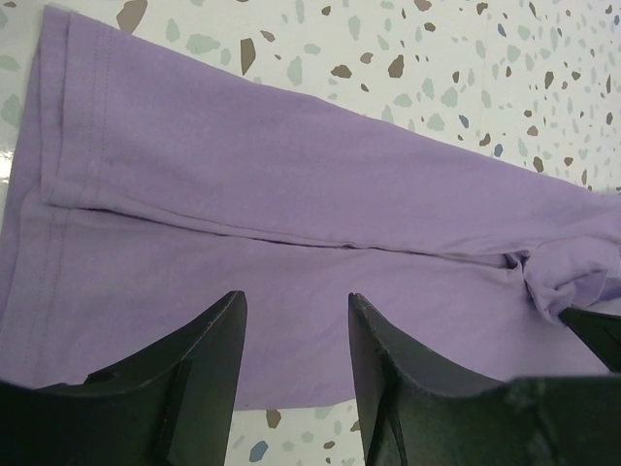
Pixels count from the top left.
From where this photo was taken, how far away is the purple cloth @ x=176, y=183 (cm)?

It's about 24.3cm away.

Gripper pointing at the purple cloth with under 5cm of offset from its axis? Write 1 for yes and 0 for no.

0

